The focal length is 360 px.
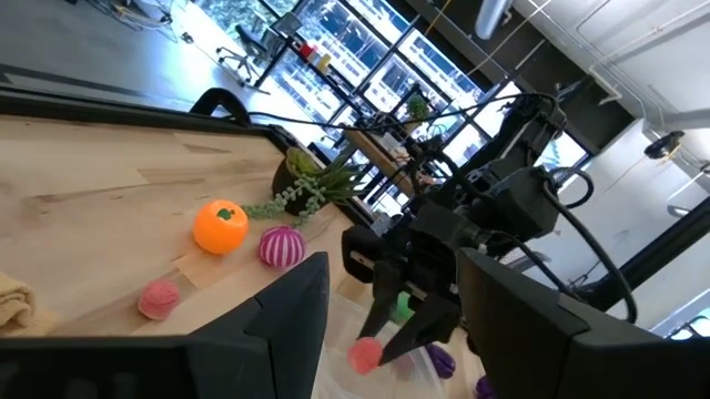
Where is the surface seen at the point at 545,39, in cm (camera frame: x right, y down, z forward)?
(209.2, -183.8, 398.6)

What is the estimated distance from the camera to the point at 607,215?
4171mm

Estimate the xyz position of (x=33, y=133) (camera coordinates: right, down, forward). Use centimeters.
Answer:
(-28.9, -6.2, 31.7)

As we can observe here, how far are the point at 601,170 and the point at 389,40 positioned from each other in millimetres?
2877

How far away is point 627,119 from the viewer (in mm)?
4025

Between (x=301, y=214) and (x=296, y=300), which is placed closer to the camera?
(x=296, y=300)

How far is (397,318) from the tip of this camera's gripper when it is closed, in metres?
0.454

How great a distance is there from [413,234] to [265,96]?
411.7 cm

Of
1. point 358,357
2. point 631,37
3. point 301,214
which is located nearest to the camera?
point 358,357

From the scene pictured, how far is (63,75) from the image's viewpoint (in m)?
2.119

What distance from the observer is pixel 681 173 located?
3964 millimetres

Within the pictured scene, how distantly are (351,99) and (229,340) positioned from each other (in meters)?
4.271

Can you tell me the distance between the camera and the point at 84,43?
260.2 cm

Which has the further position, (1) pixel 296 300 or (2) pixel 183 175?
(2) pixel 183 175

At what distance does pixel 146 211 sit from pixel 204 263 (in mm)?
76

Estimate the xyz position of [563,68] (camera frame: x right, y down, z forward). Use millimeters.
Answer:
(2310, -1528, 4020)

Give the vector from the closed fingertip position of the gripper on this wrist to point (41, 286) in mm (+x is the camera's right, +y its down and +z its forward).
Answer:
(-212, 34, 118)

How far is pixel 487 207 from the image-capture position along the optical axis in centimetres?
34.6

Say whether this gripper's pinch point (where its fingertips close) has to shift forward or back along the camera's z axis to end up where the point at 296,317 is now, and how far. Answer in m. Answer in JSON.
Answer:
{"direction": "back", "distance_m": 0.039}

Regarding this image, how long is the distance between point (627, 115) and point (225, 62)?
4659 millimetres

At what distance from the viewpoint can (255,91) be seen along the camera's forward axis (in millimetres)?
4144

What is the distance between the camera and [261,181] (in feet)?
1.945

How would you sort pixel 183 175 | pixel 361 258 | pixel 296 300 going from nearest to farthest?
1. pixel 296 300
2. pixel 361 258
3. pixel 183 175

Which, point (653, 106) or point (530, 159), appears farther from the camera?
point (653, 106)

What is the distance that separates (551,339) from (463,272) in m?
0.039

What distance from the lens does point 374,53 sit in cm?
412.2

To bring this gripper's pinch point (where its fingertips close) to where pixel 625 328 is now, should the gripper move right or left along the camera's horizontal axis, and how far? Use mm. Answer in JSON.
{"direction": "right", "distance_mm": 35}
